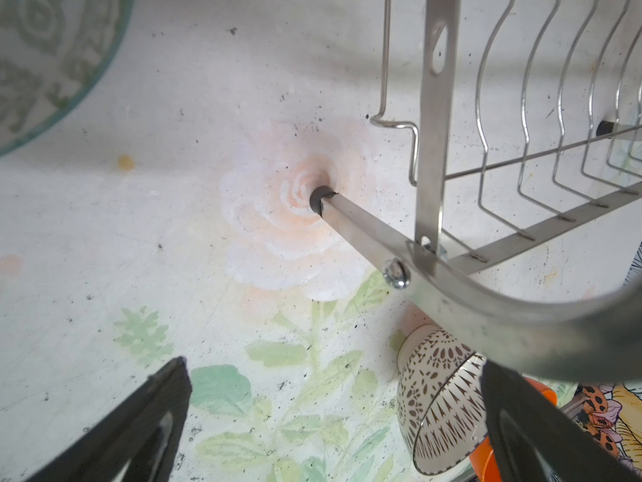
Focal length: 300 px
> Which way is the grey-green bowl at (5, 50) from the fingertips, left or right, and how far in m? A rough figure will do.
left: 0.10
> Need depth of the grey-green bowl at (5, 50) from the camera. (in m) A rough figure will do. Digits only.
0.09
